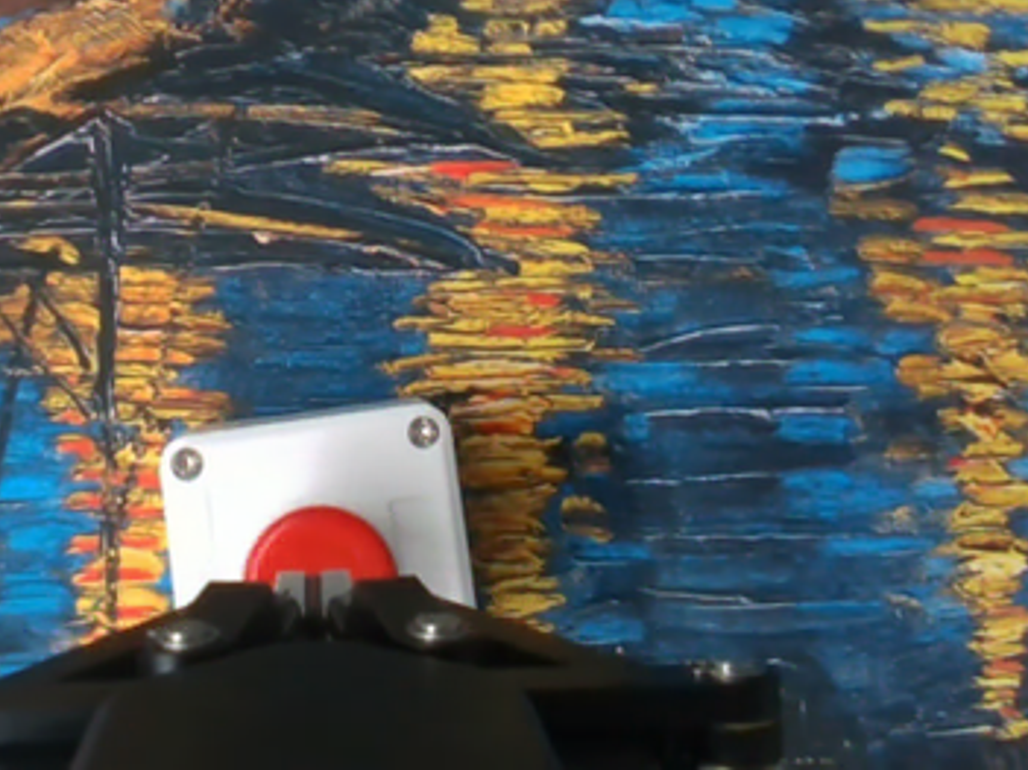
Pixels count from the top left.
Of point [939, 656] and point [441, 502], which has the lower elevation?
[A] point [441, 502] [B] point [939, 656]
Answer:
B
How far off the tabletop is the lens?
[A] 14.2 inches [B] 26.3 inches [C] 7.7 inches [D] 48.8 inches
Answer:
A
